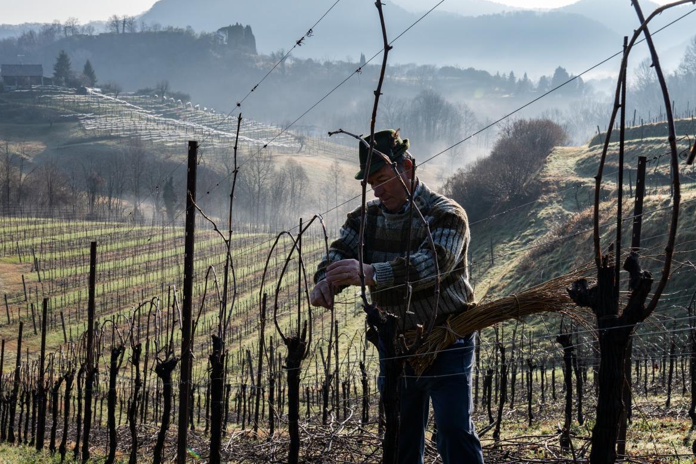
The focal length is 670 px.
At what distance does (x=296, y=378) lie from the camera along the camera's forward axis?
15.8 ft

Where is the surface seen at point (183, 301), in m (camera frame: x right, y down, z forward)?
(-1.75, 0.75, 7.14)

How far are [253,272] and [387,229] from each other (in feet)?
148

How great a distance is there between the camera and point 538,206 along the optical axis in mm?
47419

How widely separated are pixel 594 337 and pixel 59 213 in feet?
267

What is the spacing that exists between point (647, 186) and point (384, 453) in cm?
3916

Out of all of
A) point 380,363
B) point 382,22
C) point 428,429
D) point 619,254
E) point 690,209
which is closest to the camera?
point 619,254

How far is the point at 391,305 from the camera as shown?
4269 millimetres

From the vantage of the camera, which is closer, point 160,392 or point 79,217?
point 160,392

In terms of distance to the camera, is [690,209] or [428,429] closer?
[428,429]

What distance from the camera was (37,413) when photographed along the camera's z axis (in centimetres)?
1958

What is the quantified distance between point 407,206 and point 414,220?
101 millimetres

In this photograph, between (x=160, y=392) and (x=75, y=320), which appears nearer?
(x=160, y=392)

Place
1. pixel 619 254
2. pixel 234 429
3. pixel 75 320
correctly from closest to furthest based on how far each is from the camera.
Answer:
pixel 619 254
pixel 234 429
pixel 75 320

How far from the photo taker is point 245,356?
3433cm

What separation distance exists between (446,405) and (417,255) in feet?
3.01

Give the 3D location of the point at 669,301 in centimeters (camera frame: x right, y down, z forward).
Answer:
(1215, 262, 2530)

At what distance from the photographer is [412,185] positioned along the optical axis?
11.3 feet

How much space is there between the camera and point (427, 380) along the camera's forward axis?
13.2 feet

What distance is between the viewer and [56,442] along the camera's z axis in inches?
678

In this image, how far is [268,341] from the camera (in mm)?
35138

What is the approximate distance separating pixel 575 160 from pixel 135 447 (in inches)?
2102

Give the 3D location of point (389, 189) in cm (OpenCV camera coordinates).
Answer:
(26, -27, 423)
